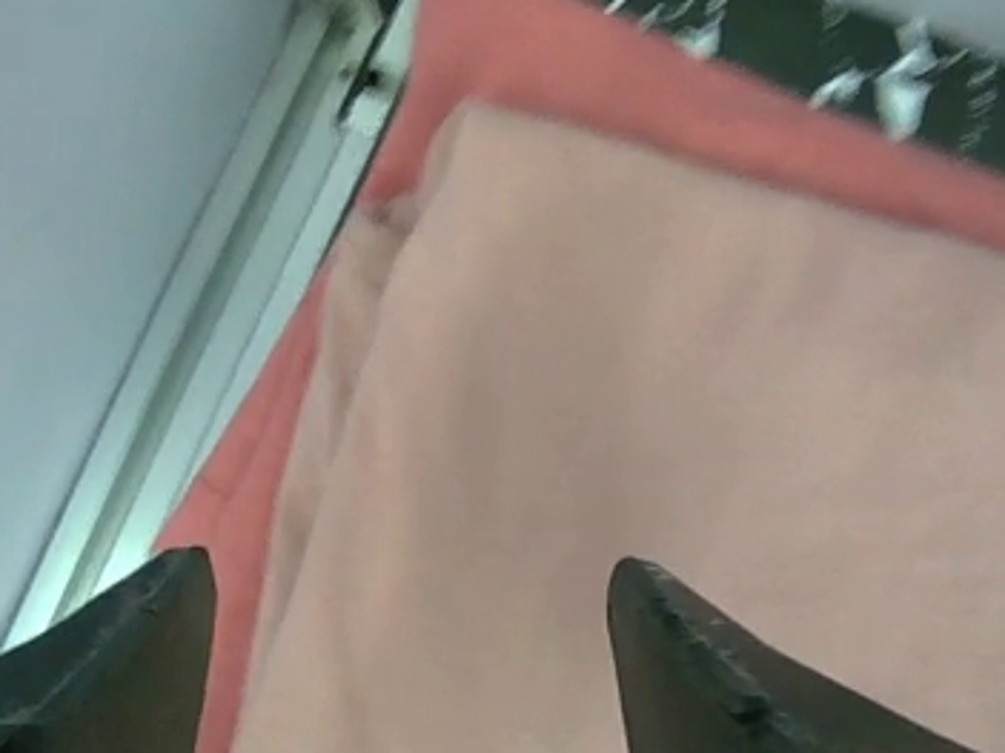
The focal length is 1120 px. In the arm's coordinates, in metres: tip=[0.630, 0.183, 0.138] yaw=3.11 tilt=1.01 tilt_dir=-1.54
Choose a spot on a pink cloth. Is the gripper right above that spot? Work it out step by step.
Pink cloth: pixel (499, 38)
Going straight down, the gripper lands at: (459, 600)
Offset right in the picture: about 0.008 m
Offset up in the picture: about 0.123 m
Picture right, in the arm's axes = (cos(yaw), sin(yaw)) = (cos(3.11), sin(3.11)) = (-1.000, 0.032)
Picture up, in the arm's axes = (-sin(yaw), cos(yaw)) = (-0.032, -1.000)
Move = offset right * picture right + offset up * picture up = 0.008 * (-1.000, 0.032) + 0.123 * (-0.032, -1.000) = (-0.012, -0.123) m
New position = tip + move = (0.630, 0.183) + (-0.012, -0.123) = (0.618, 0.060) m
Length of the move = sqrt((-0.012)^2 + (-0.123)^2) = 0.124 m
Lined up (within 0.02 m)? 0.124 >= 0.02, so no
